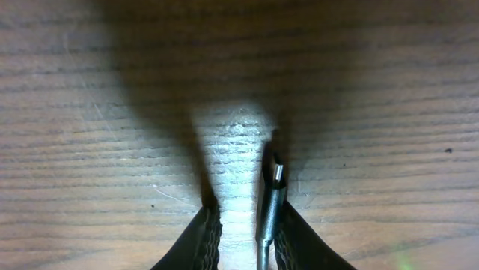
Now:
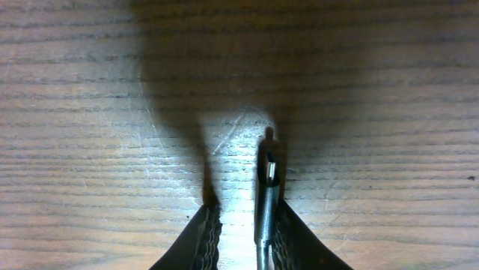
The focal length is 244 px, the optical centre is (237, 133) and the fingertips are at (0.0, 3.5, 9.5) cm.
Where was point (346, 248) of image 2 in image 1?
[324, 231]
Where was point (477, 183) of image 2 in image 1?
[454, 156]
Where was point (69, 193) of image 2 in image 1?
[17, 187]
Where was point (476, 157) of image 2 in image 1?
[453, 128]
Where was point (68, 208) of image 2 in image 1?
[19, 203]
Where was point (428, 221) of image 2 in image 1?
[406, 199]
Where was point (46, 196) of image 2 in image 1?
out of view
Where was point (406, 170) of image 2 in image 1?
[381, 145]
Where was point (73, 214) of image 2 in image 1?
[27, 210]
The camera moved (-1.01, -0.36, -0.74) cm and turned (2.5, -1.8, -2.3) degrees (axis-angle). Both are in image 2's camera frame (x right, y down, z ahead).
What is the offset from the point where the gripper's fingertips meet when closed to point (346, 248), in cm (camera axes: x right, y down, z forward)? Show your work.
Same point in image 1: (324, 231)
Lens distortion: small
Corrected for the turn = (324, 231) rotated by (-2.5, 1.8, 2.3) degrees = (330, 249)
Disparity in x = 330 − 346 = -16 px
Pixels from centre = 330 − 237 = 93 px
Depth = (focal length × move right − pixels from centre × move ahead) / disparity = (244 × (-1.01) − 93 × (-0.74)) / (-16) = (-246.44 − (-68.82)) / (-16) = -177.62 / (-16) = 11.1 cm
Right of the camera = (x − centre x) × depth / focal length = (346 − 237) × 11.1 / 244 = 5.0 cm
Down from the camera = (y − centre y) × depth / focal length = (248 − 133) × 11.1 / 244 = 5.2 cm
Offset = (right, down, depth) − fingertips = (5.0, 5.2, 11.1) − (0.0, 3.5, 9.5) = (5.0, 1.7, 1.6) cm
Would the fingertips close on that exact spot? no
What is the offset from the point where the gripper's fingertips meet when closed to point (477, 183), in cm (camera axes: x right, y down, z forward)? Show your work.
Same point in image 1: (454, 156)
Lens distortion: small
Corrected for the turn = (454, 156) rotated by (-2.5, 1.8, 2.3) degrees = (468, 177)
Disparity in x = 468 − 477 = -9 px, too small to triangulate
Depth by eye ≈ 8.5 cm
Right of the camera = (x − centre x) × depth / focal length = (477 − 237) × 8.5 / 244 = 8.4 cm
Down from the camera = (y − centre y) × depth / focal length = (183 − 133) × 8.5 / 244 = 1.7 cm
Offset = (right, down, depth) − fingertips = (8.4, 1.7, 8.5) − (0.0, 3.5, 9.5) = (8.4, -1.8, -1.0) cm
Would the fingertips close on that exact spot? no
